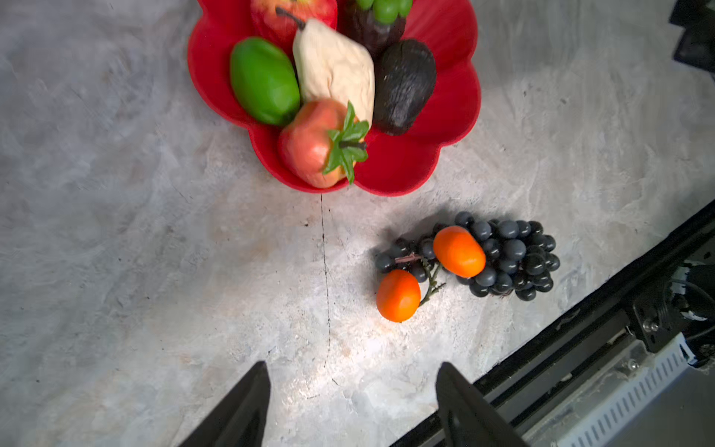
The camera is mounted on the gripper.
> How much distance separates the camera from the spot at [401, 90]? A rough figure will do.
Roughly 22 cm.
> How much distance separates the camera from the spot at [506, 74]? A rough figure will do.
Roughly 31 cm.
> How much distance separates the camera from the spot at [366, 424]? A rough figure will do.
Roughly 24 cm.
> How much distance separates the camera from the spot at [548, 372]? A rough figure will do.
Roughly 29 cm.
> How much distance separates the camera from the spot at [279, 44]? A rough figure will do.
Roughly 20 cm.
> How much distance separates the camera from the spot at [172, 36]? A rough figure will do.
Roughly 23 cm.
